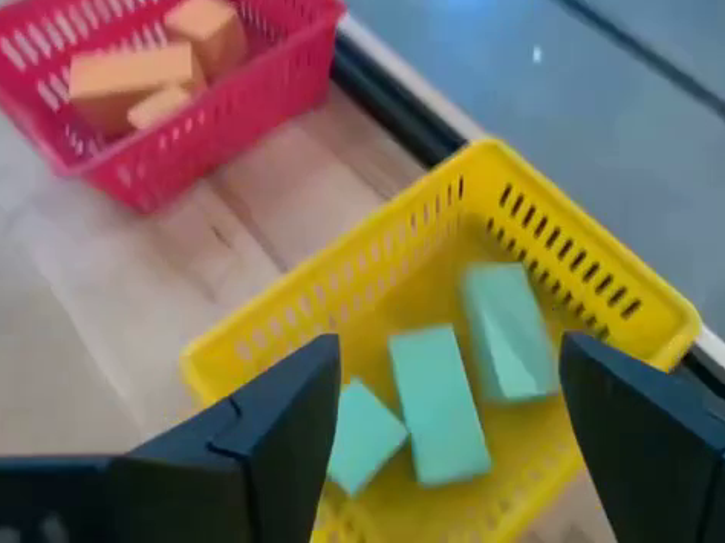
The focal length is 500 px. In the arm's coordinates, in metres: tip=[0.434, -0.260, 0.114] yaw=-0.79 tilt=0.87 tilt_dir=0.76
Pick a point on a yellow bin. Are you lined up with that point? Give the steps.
Yellow bin: pixel (367, 283)
Where the gripper would land if lowered straight down: (429, 438)
Gap right in the image ≈ -0.026 m
Gap up in the image ≈ 0.066 m
Image right, in the arm's axes = (cos(yaw), sin(yaw)) = (cos(-0.79), sin(-0.79)) = (0.704, -0.710)
Image up, in the arm's axes = (-sin(yaw), cos(yaw)) = (0.710, 0.704)
Move = gap right × image right + gap up × image up = -0.026 × (0.704, -0.710) + 0.066 × (0.710, 0.704) = (0.029, 0.065) m
New position = tip + move = (0.434, -0.260) + (0.029, 0.065) = (0.463, -0.195) m
Length of the move = √(0.029² + 0.065²) = 0.071 m
Lined up (within 0.02 m)? 0.071 ≥ 0.02, so no
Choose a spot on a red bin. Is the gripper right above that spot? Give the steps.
Red bin: pixel (139, 161)
Where the gripper would land if lowered straight down: (429, 438)
Gap right in the image ≈ -0.135 m
Gap up in the image ≈ 0.118 m
Image right, in the arm's axes = (cos(yaw), sin(yaw)) = (cos(-0.79), sin(-0.79)) = (0.704, -0.710)
Image up, in the arm's axes = (-sin(yaw), cos(yaw)) = (0.710, 0.704)
Move = gap right × image right + gap up × image up = -0.135 × (0.704, -0.710) + 0.118 × (0.710, 0.704) = (-0.011, 0.179) m
New position = tip + move = (0.434, -0.260) + (-0.011, 0.179) = (0.423, -0.081) m
Length of the move = √((-0.011)² + 0.179²) = 0.179 m
Lined up (within 0.02 m)? 0.179 ≥ 0.02, so no
